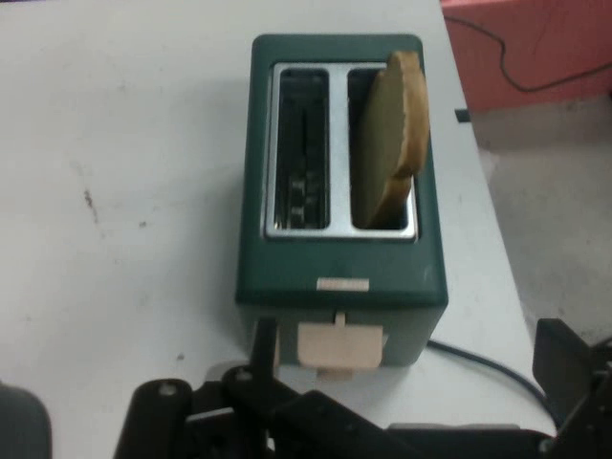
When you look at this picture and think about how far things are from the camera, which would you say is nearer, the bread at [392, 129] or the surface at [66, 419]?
bread at [392, 129]

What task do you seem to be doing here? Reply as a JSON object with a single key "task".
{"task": "making toast"}

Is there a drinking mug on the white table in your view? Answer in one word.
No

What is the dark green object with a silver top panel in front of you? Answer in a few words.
A two-slot toaster

